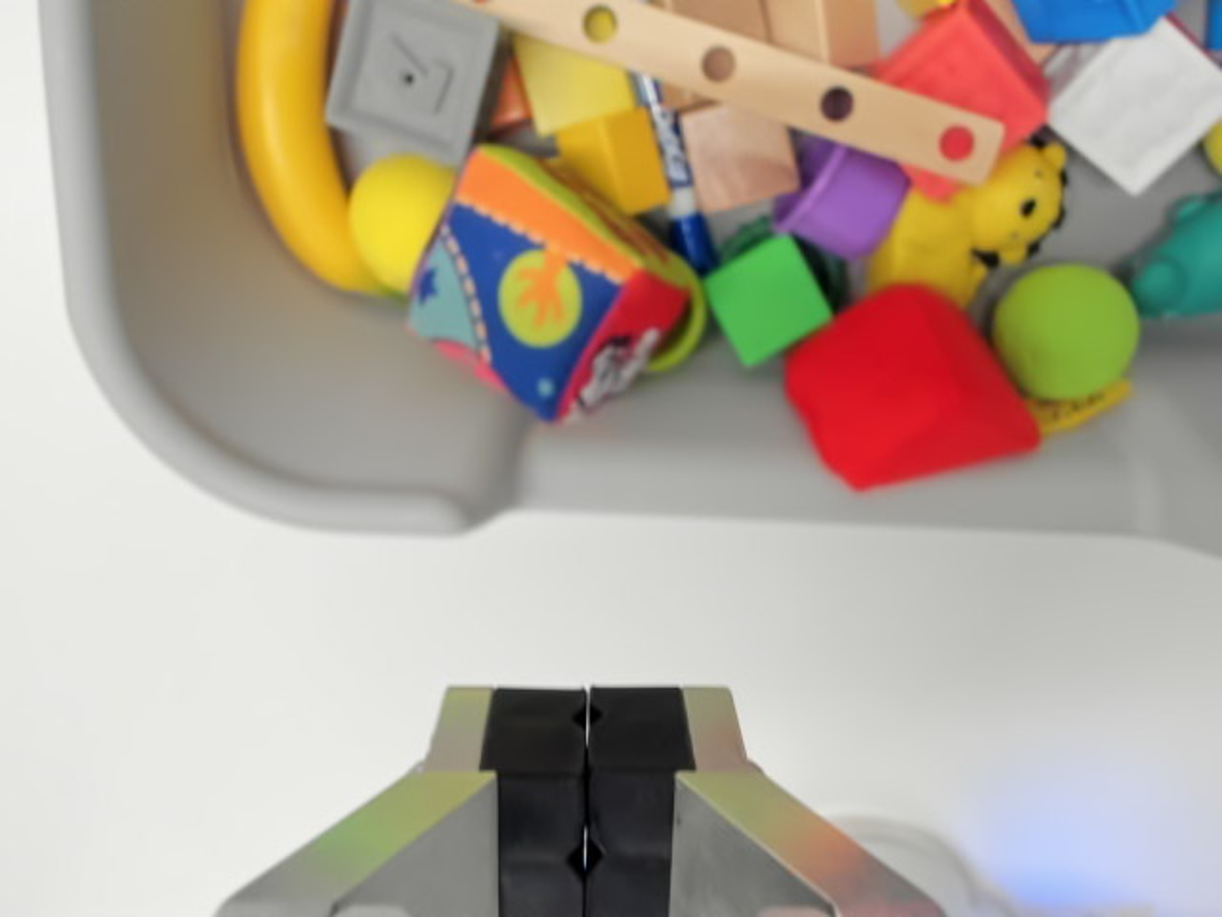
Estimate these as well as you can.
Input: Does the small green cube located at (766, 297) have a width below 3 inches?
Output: Yes
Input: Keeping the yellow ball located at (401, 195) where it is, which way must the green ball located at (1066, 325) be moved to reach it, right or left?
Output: Left
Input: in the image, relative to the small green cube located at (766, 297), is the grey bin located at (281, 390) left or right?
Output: Left
